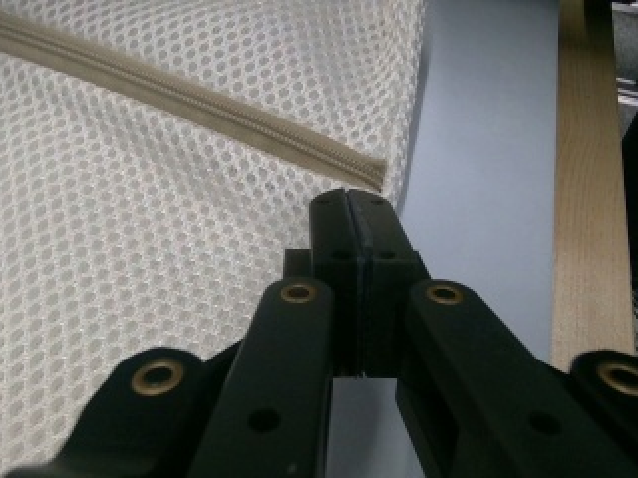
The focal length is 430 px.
> Range to point (x=441, y=116), in meters? No need to be exact.
0.14 metres
> the depth at point (x=130, y=281), in meters? No need to be exact.
0.10 metres
> please estimate depth for point (x=543, y=172)
Measure in meters. No need to be exact.
0.13 metres
> how far away is point (x=373, y=367) from the camera in this shot
Measure in meters. No need to be exact.
0.08 metres
> I'd like the distance from the camera to point (x=18, y=315). Measure in meters. No need to be exact.
0.10 metres
> Roughly how far is point (x=441, y=116) from point (x=130, y=281) in the actual scene, in meters? No need to be exact.
0.10 metres
> Camera-to-point (x=196, y=48) range, in meters? No need to be exact.
0.14 metres
